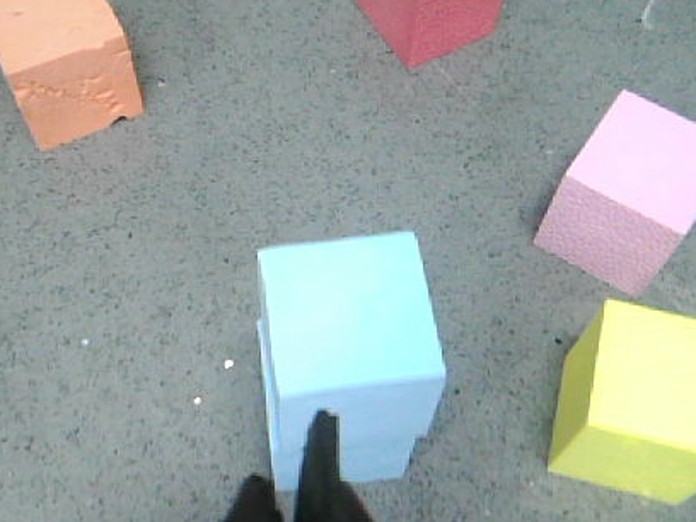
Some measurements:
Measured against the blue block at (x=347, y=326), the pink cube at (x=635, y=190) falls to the right in the image.
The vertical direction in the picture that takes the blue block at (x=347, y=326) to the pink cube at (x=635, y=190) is up.
